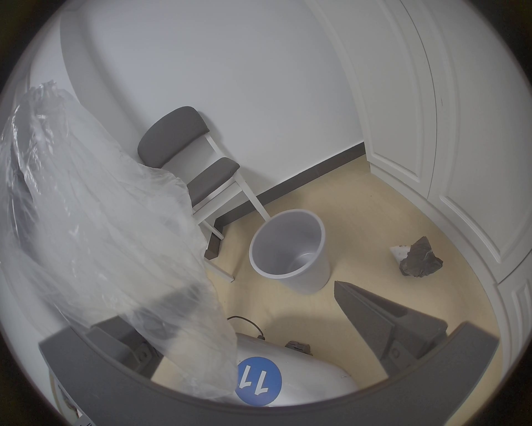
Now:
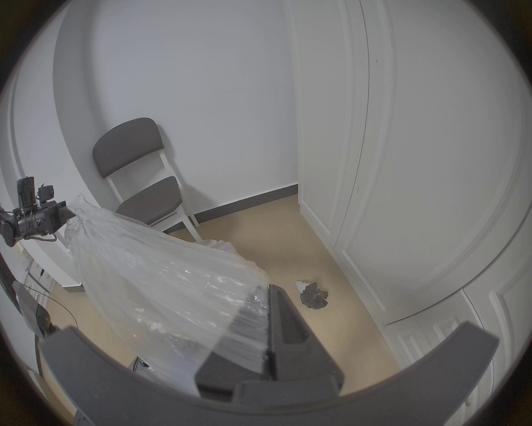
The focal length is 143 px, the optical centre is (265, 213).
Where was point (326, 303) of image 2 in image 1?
[441, 261]
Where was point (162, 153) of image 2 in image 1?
[209, 137]
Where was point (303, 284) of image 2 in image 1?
[403, 248]
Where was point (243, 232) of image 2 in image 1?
[312, 205]
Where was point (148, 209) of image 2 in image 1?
[203, 185]
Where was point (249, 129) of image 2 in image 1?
[292, 91]
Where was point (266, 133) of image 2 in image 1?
[312, 92]
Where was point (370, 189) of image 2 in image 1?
[452, 95]
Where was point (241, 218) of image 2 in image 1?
[306, 192]
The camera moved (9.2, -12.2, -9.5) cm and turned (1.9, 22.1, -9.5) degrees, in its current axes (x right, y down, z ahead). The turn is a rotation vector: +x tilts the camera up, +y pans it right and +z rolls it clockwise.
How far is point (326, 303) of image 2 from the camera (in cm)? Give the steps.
Same point in image 1: (441, 261)
Lens distortion: too large to triangulate
Estimated depth ≈ 42.6 cm
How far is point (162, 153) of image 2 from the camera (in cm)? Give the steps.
Same point in image 1: (209, 137)
Lens distortion: too large to triangulate
Estimated depth ≈ 63.1 cm
